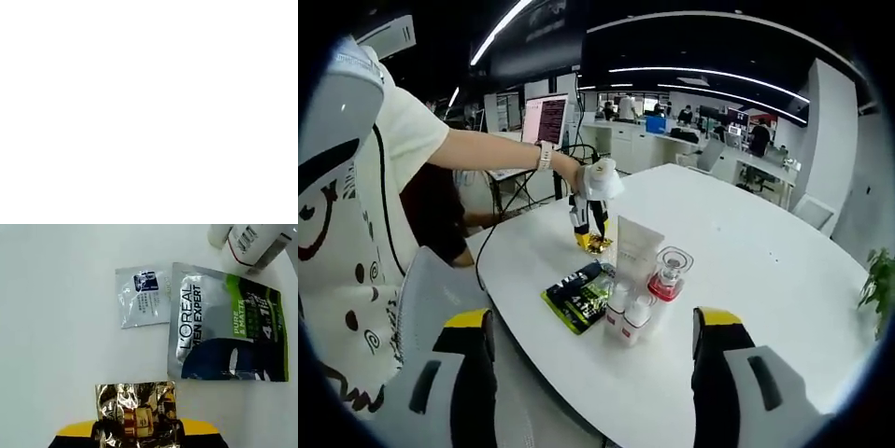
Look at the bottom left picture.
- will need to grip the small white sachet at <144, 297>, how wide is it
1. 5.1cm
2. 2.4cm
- 1. 5.1cm
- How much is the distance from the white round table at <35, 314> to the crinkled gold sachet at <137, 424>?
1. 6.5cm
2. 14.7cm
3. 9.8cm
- 2. 14.7cm
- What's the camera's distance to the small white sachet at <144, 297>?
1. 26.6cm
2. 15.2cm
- 2. 15.2cm
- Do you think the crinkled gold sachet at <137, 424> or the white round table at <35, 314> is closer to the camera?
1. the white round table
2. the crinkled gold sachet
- 2. the crinkled gold sachet
